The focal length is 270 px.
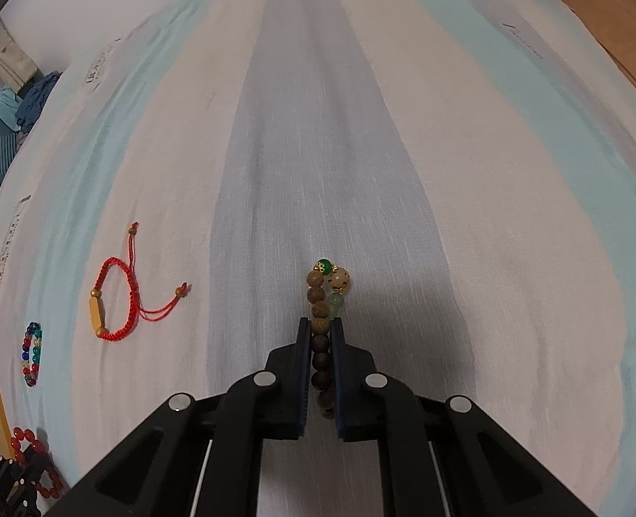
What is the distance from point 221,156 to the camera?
0.662 ft

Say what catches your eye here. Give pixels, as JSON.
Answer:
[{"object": "brown wooden bead bracelet", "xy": [321, 290]}]

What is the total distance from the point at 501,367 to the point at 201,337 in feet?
0.57

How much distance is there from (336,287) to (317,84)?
0.21m

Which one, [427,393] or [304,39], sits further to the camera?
[304,39]

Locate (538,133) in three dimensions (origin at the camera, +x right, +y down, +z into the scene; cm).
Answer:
(21.5, -12.3, 17.8)

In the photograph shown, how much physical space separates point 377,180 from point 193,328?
0.490 ft

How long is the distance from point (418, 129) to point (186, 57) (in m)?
0.39

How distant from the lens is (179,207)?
18.7cm

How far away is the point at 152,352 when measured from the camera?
0.14m

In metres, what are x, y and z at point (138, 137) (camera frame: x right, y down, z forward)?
(-0.210, -0.140, 0.242)

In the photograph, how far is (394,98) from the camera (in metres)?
0.21

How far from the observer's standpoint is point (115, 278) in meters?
0.17

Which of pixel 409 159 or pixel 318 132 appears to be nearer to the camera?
pixel 409 159

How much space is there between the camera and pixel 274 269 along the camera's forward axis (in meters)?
0.16

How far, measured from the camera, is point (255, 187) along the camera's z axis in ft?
0.60

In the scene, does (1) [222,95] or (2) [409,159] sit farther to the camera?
(1) [222,95]

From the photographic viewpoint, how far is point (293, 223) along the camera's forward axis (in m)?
0.17
